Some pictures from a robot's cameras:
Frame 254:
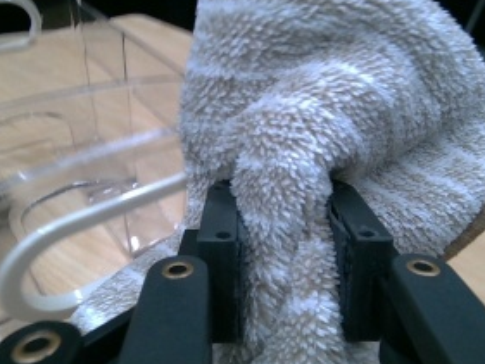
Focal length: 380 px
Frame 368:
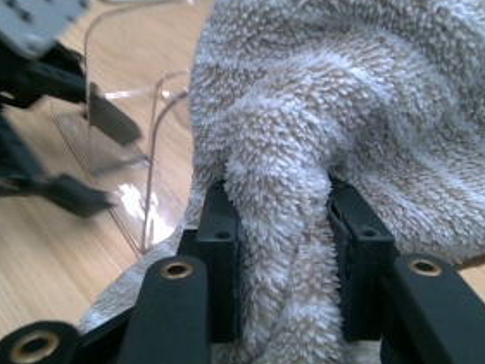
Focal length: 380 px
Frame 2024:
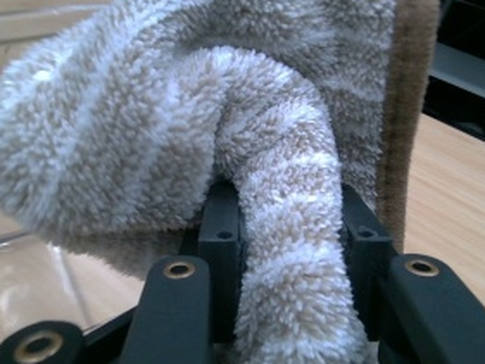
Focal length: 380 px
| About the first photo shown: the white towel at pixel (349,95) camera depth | 8.4 centimeters. |
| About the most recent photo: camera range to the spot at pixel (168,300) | 6.0 centimeters. |
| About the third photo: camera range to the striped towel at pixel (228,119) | 8.2 centimeters. |
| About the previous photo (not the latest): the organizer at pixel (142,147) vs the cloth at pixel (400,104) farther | The organizer. |
